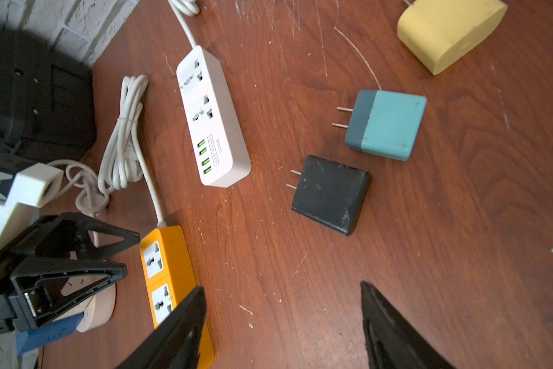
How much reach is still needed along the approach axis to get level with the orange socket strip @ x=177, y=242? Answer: 14.1 cm
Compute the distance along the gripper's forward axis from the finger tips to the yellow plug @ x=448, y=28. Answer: 9.5 cm
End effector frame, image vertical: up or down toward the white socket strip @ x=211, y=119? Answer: up
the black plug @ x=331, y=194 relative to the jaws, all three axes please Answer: right 3.1 cm, up 0.9 cm and forward 7.3 cm
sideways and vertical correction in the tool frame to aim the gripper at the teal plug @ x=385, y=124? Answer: right 6.6 cm and up 5.6 cm
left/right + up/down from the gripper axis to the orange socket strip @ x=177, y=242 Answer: left 14.1 cm and down 9.6 cm
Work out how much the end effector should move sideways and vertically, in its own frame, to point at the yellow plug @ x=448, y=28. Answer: right 10.0 cm and up 10.9 cm
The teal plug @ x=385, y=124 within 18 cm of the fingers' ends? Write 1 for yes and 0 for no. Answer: 1
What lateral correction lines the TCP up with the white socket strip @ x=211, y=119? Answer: left 8.3 cm
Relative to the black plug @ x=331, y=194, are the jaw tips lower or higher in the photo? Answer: lower
